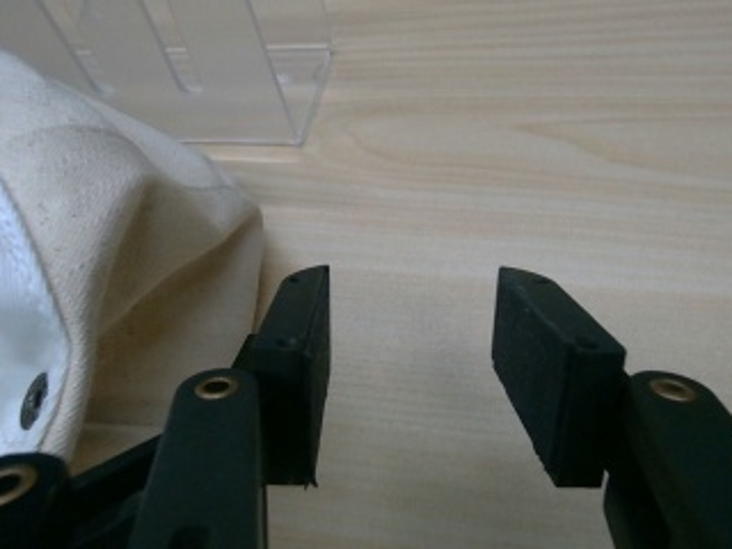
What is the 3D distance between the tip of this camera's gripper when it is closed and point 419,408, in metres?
0.045

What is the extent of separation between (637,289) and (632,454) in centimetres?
9.9

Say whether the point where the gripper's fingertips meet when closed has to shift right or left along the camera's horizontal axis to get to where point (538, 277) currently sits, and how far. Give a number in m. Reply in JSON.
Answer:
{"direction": "right", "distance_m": 0.023}

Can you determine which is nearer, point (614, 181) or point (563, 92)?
point (614, 181)

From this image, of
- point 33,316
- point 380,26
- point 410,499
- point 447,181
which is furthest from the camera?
point 380,26

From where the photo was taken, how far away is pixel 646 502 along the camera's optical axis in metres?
0.061

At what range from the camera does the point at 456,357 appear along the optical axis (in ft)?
0.487

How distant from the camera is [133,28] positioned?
0.556ft

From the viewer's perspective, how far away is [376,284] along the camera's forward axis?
0.165m

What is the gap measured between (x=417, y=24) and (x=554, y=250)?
137mm

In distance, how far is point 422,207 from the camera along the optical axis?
0.178 meters

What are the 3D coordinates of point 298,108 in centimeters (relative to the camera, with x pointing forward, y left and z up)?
(21.4, 2.9, 7.1)

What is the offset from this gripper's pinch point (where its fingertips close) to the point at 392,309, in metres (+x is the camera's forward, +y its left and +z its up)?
(0.047, 0.001, -0.005)

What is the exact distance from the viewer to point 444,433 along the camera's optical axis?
0.139 m

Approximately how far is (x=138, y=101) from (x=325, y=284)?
0.491 ft

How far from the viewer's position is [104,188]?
0.306ft

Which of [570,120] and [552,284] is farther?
[570,120]

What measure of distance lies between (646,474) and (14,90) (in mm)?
135

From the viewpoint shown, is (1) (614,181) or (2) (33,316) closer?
(2) (33,316)

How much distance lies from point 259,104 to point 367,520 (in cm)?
14.8

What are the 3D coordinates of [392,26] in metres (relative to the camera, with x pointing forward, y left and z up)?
(0.235, -0.013, 0.118)

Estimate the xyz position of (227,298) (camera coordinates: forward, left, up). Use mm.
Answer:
(149, 41, -7)

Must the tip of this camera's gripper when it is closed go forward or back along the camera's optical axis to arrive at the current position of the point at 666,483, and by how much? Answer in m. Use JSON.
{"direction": "back", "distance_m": 0.058}

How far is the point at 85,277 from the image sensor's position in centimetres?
8.3

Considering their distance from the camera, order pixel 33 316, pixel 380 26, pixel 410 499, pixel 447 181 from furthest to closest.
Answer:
1. pixel 380 26
2. pixel 447 181
3. pixel 410 499
4. pixel 33 316

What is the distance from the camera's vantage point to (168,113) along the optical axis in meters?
0.203

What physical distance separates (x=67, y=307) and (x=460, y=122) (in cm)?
15.9
